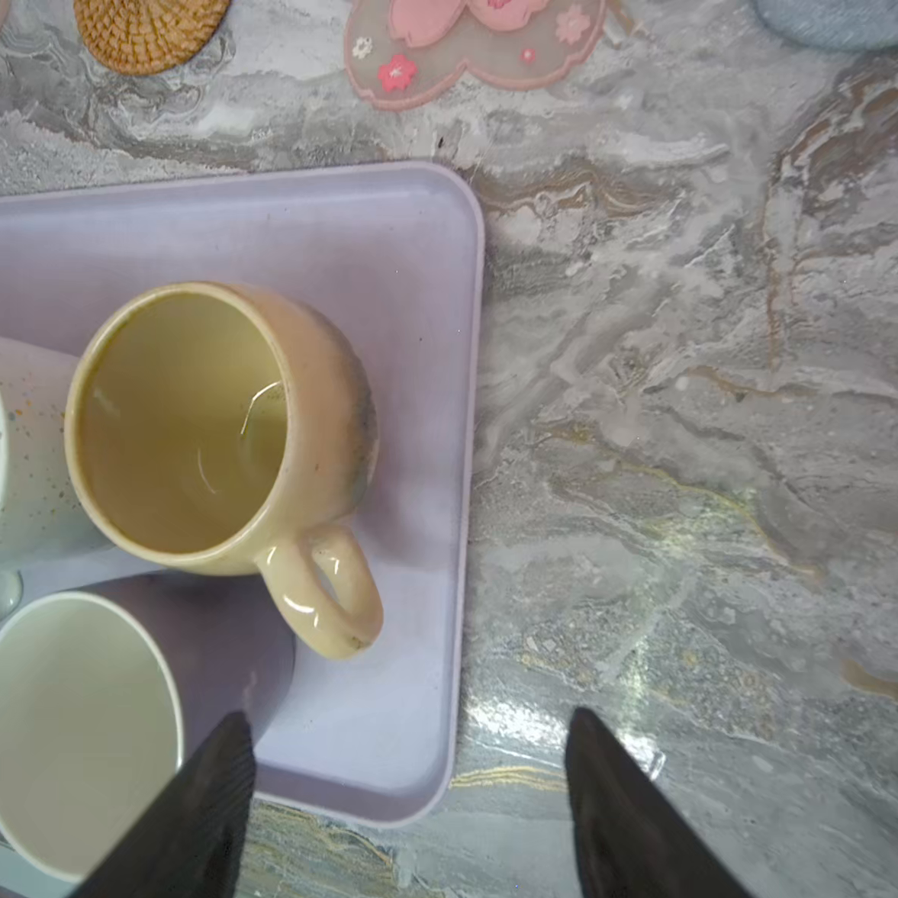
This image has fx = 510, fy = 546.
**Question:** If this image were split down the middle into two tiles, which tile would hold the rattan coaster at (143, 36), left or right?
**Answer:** left

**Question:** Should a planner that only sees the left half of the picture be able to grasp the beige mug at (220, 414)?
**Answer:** yes

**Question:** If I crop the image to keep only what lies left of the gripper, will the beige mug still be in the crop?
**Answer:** yes

